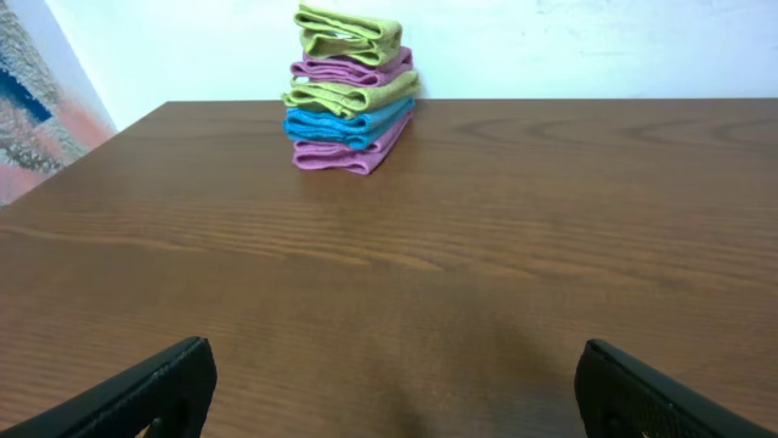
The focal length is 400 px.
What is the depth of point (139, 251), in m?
0.380
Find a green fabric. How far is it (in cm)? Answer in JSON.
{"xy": [344, 99], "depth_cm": 42.7}
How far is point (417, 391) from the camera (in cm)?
24.8
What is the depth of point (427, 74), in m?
0.611
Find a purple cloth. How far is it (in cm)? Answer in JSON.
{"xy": [338, 68], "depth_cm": 44.2}
